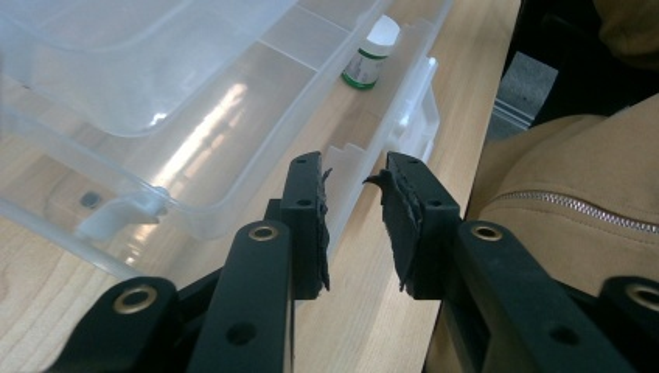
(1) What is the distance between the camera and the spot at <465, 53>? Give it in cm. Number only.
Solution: 38.1
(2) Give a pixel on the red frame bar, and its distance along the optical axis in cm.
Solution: red frame bar not visible
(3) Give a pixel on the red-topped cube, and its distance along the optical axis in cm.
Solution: not in frame
